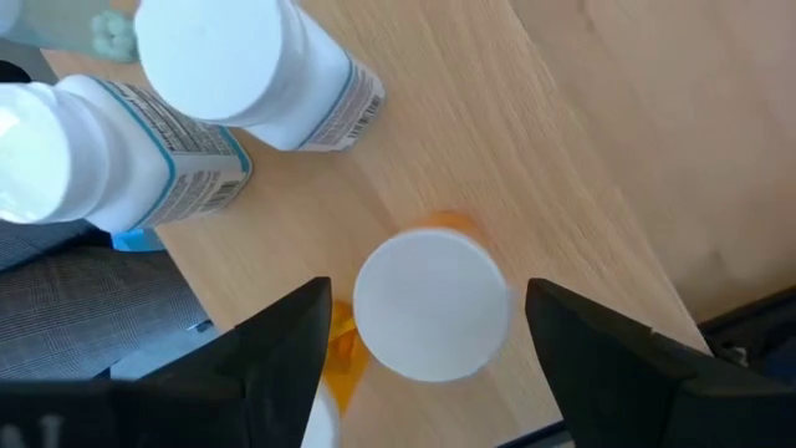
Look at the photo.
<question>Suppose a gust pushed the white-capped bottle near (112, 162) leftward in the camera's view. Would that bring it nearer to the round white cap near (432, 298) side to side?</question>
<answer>no</answer>
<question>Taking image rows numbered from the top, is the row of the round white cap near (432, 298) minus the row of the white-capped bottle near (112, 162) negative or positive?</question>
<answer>positive</answer>
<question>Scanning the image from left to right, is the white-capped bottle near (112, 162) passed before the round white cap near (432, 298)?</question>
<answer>yes</answer>
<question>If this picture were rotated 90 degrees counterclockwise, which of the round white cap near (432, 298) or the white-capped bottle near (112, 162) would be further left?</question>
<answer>the white-capped bottle</answer>
